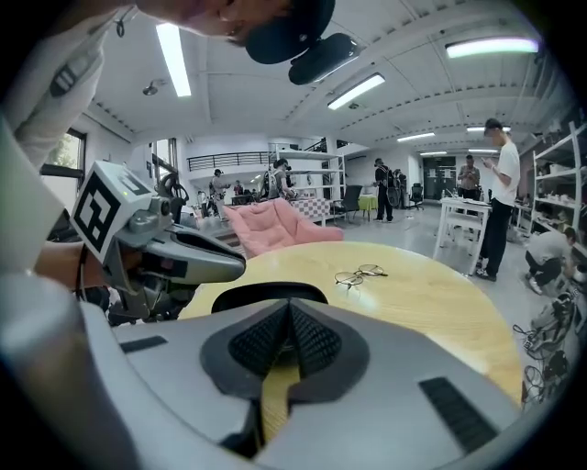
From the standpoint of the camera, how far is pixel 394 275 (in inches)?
9.63

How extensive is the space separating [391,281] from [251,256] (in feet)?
2.437

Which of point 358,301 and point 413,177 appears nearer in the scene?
point 358,301

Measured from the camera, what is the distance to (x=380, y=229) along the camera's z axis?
2534 millimetres

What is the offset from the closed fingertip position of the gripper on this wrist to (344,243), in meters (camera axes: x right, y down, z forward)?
(0.179, -0.011, 0.328)

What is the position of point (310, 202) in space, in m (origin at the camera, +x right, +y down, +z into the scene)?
(0.312, -0.482, 2.286)

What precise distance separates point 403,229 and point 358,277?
290.8 centimetres

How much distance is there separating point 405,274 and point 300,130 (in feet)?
15.406

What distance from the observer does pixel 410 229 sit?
2209 millimetres

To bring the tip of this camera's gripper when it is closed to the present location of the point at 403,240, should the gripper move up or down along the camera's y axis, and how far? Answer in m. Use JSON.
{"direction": "down", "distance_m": 0.108}

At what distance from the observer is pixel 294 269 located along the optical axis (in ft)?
1.111

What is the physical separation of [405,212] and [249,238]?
4.468 meters

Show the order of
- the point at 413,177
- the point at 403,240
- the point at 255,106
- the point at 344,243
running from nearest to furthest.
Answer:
the point at 344,243, the point at 403,240, the point at 255,106, the point at 413,177

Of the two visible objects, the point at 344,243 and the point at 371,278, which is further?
the point at 344,243

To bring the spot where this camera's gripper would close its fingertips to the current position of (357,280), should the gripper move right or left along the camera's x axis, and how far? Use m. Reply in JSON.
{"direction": "right", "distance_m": 0.141}

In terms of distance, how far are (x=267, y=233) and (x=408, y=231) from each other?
2.602m

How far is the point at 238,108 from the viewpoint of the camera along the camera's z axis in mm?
2255

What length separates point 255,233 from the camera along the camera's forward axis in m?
1.079

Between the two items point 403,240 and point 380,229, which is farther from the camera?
point 380,229

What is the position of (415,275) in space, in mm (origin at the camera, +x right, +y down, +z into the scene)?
(261, 95, 225)

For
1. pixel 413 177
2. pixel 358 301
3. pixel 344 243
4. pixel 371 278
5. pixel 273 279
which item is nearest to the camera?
pixel 358 301

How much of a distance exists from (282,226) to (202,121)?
3139 millimetres

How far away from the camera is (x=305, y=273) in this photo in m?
0.318

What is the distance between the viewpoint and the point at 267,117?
2799 mm

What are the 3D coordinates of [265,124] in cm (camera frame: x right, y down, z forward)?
(-70.8, -285.5, 312.5)

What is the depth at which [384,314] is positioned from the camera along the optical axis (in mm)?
170

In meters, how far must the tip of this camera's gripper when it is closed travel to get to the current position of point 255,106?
3.564
